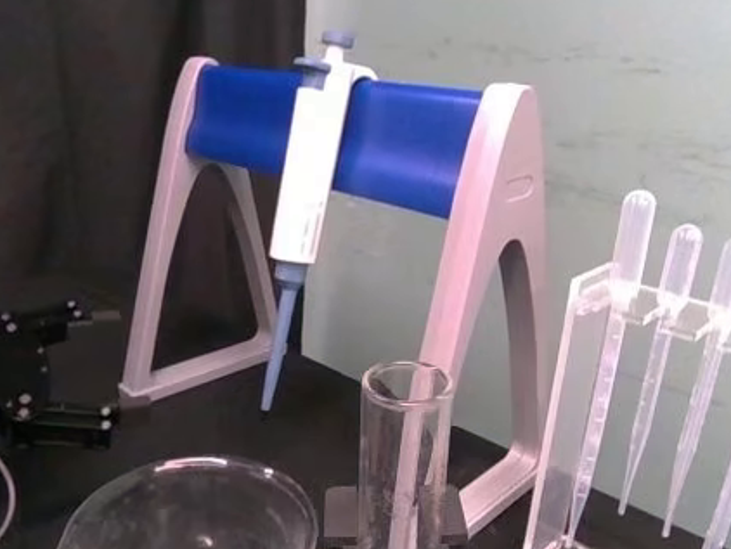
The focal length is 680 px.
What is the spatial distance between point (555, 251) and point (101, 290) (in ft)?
1.739

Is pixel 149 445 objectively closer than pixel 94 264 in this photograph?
Yes

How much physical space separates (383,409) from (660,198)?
0.654 meters

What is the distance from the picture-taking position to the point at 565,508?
39.5 cm

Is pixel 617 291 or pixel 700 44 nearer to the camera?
pixel 617 291

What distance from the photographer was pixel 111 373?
0.601 meters

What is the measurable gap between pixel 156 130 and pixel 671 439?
71.1 centimetres

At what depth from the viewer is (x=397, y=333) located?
1023 mm

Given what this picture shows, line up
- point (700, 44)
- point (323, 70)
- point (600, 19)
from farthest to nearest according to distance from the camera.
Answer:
1. point (600, 19)
2. point (700, 44)
3. point (323, 70)

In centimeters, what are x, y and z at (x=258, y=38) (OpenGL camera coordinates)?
(-13.9, 30.7, -88.9)

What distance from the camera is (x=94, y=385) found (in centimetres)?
57.9

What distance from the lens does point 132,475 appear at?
0.923 feet

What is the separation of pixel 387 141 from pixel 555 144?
0.416 metres

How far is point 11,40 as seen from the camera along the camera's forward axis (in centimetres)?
72.8

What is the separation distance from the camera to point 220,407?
1.887 ft

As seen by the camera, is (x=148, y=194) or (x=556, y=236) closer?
(x=556, y=236)

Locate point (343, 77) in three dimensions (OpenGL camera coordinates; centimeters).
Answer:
(-1.3, 11.4, -39.8)

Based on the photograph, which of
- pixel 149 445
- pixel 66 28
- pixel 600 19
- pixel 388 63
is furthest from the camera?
pixel 388 63

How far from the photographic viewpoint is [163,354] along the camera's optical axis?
0.659 m

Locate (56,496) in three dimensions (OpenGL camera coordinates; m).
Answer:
(-0.209, -0.150, -0.448)

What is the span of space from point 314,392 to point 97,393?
0.186 metres

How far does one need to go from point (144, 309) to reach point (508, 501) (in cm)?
32.6

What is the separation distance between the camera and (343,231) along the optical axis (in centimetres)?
103.0
